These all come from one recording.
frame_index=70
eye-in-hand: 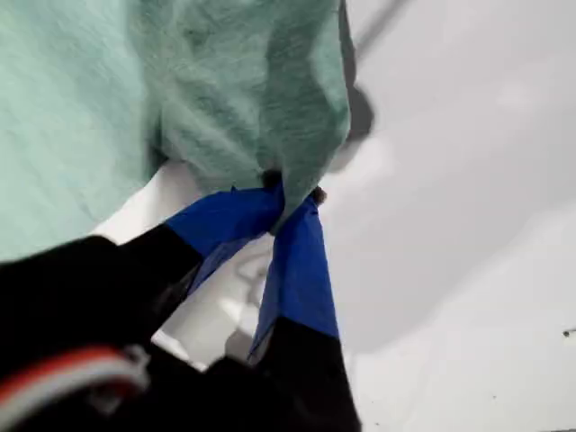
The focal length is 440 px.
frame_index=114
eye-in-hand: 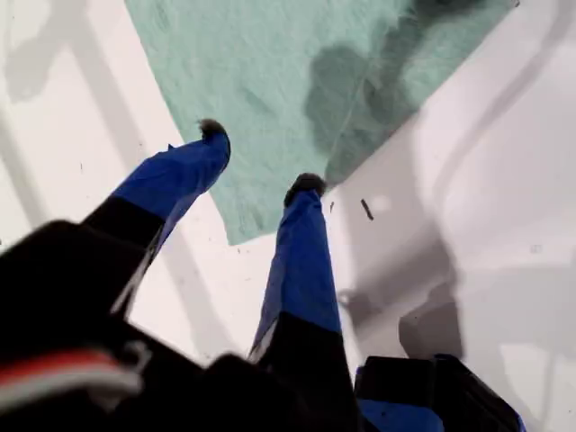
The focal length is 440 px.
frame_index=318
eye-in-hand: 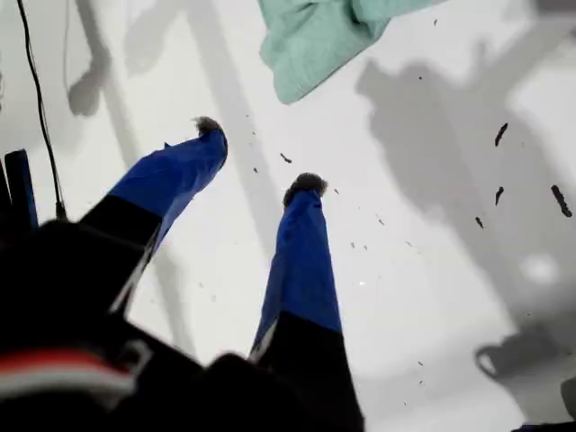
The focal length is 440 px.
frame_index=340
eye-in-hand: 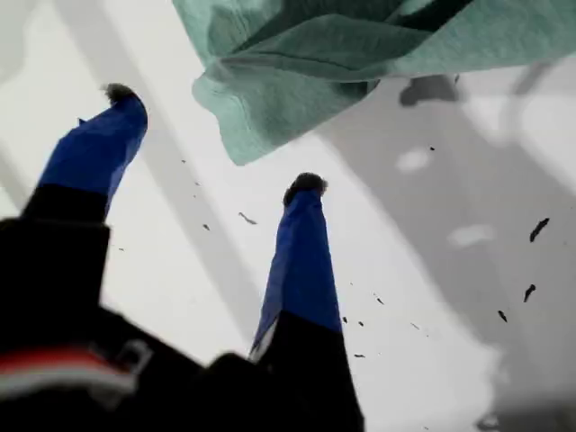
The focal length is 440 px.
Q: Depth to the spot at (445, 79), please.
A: The spot at (445, 79) sits 151 mm from the camera.
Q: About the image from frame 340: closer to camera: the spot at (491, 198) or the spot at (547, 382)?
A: Looking at the spot at (491, 198) and the spot at (547, 382), what sits nearer the lens is the spot at (491, 198).
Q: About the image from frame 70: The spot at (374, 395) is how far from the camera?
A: The estimated depth of the spot at (374, 395) from the camera is 245 mm.
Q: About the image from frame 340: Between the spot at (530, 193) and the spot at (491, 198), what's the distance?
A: In the real scene, the spot at (530, 193) and the spot at (491, 198) are separated by 13 mm, point to point.
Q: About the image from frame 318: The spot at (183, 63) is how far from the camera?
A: The depth of the spot at (183, 63) is 335 mm.
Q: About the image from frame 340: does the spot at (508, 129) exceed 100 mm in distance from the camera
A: yes
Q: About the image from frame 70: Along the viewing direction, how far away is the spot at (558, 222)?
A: Seen from the camera, the spot at (558, 222) lies at a depth of 170 mm.
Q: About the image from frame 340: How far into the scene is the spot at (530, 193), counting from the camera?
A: Relative to the camera, the spot at (530, 193) sits at a depth of 161 mm.
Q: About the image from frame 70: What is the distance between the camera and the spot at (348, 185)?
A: Measured from the camera, the spot at (348, 185) is 186 mm away.
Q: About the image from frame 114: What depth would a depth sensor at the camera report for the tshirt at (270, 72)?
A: In camera coordinates, the tshirt at (270, 72) has a depth of 296 mm.
